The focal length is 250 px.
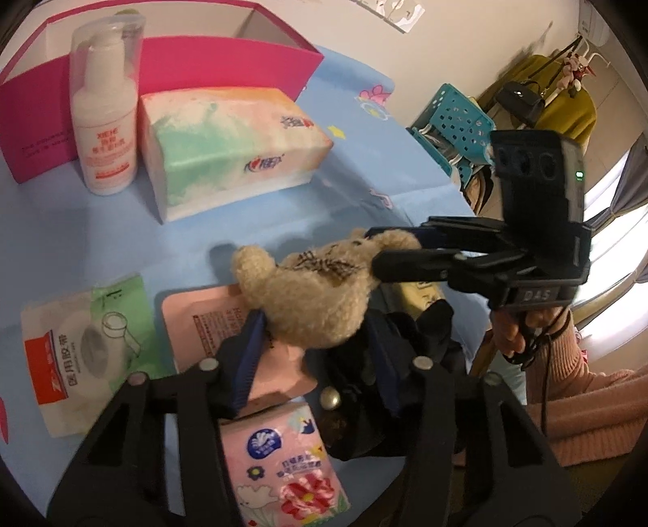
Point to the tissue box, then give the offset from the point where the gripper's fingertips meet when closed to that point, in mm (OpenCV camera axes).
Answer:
(231, 146), offset (-45, -94, -8)

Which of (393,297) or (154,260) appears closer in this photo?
(154,260)

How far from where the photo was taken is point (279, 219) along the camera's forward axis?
0.595 ft

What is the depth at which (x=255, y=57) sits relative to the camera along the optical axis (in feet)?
0.475

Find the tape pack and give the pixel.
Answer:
[81,357]

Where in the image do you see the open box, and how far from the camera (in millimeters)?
[226,61], 134 millimeters

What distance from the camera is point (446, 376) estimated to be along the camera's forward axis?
0.065m

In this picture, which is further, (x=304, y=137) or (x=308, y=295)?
(x=304, y=137)

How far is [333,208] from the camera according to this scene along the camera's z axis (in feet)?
0.704

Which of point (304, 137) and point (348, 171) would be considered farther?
point (348, 171)

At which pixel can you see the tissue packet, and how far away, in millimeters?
[283,466], 81 millimeters

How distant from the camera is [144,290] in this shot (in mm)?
113

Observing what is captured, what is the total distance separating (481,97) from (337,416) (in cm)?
127.4

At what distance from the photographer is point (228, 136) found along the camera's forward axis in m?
0.122

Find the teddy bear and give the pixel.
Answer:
[320, 292]

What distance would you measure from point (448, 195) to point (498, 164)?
23.6 centimetres

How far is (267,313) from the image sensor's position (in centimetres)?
11.4

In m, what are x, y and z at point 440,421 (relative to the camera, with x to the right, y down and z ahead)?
(0.033, 0.043, 0.048)

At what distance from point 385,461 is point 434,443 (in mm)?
128

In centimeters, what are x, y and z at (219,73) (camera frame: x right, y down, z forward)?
(-7.1, -13.6, 14.1)

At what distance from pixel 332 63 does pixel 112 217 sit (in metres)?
0.445

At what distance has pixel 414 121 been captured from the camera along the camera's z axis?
74.4cm

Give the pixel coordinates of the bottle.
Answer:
[105, 114]
